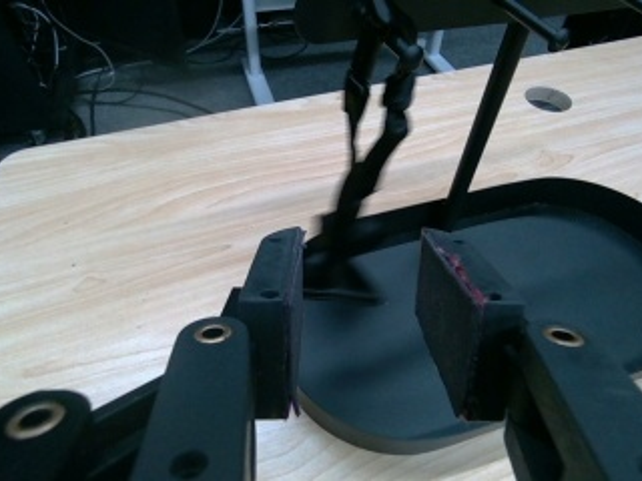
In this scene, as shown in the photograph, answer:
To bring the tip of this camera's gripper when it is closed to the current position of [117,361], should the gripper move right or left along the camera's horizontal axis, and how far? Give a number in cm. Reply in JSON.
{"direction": "left", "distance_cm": 13.7}

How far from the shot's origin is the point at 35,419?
5.3 centimetres

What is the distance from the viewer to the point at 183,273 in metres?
0.312

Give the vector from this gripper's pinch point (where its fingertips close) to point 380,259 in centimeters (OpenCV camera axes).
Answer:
(3.4, 0.8, 21.0)

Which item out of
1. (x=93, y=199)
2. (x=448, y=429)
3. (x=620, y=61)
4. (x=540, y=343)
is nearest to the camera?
(x=540, y=343)

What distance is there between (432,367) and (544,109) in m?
0.334

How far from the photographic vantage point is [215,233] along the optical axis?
0.338 metres

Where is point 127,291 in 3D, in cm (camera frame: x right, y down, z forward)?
(-13.5, 3.6, 30.2)

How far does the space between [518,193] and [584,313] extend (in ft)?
0.336

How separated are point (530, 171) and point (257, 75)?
53.38 inches

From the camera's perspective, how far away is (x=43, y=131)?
4.347 feet

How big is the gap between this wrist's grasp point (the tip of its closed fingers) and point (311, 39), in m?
0.100

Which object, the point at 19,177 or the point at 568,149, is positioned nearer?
the point at 19,177

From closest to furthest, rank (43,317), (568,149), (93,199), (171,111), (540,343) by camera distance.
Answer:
(540,343) → (43,317) → (93,199) → (568,149) → (171,111)

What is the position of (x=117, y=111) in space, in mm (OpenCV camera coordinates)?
(-700, -445, 1478)

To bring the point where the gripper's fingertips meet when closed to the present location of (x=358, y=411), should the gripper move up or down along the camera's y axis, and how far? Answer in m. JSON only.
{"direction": "down", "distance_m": 0.093}

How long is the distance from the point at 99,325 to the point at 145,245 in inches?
2.75

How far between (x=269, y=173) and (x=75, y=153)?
181mm

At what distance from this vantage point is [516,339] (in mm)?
73

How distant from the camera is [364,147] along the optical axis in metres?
0.410

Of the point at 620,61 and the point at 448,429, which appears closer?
the point at 448,429

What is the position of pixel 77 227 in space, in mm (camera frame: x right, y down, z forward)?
(-191, -10, 338)

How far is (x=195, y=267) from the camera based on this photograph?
1.037 ft

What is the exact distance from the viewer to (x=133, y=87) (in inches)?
62.16

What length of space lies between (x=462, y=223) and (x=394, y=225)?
0.061 metres

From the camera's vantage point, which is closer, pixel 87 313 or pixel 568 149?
pixel 87 313

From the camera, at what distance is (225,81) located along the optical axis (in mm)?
1623
